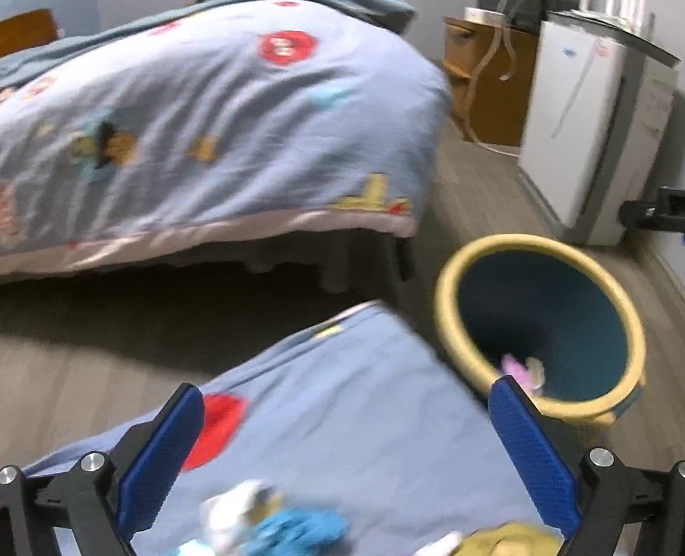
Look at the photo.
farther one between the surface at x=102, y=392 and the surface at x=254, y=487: surface at x=102, y=392
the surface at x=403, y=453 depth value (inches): 10.8
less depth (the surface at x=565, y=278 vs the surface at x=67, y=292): surface at x=565, y=278
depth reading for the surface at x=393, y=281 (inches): 22.6
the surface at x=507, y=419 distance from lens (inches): 3.6
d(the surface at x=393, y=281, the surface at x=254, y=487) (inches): 15.8
